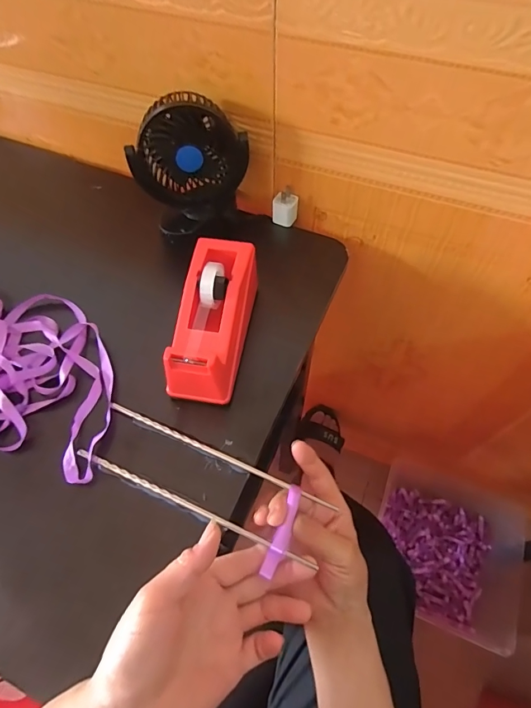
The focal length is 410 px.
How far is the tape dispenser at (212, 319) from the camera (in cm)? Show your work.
Edges: (230, 241), (191, 400)
Physical size ≈ 15.7 cm
Size in the image = √((230 − 191)² + (400 − 241)²) = 164 px
Distance from the camera = focal length × physical size ÷ size in the image = 410 × 15.7 ÷ 164 = 39.2 cm
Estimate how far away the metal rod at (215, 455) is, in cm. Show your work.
Edges: (110, 404), (337, 510)
Physical size ≈ 22.4 cm
Size in the image = √((337 − 110)² + (510 − 404)²) = 251 px
Distance from the camera = focal length × physical size ÷ size in the image = 410 × 22.4 ÷ 251 = 36.6 cm
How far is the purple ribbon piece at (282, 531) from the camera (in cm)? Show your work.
Edges: (299, 487), (266, 579)
Physical size ≈ 7.8 cm
Size in the image = √((299 − 266)² + (579 − 487)²) = 98 px
Distance from the camera = focal length × physical size ÷ size in the image = 410 × 7.8 ÷ 98 = 32.6 cm
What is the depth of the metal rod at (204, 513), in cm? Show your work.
Edges: (77, 452), (316, 569)
Physical size ≈ 22.2 cm
Size in the image = √((316 − 77)² + (569 − 452)²) = 266 px
Distance from the camera = focal length × physical size ÷ size in the image = 410 × 22.2 ÷ 266 = 34.2 cm
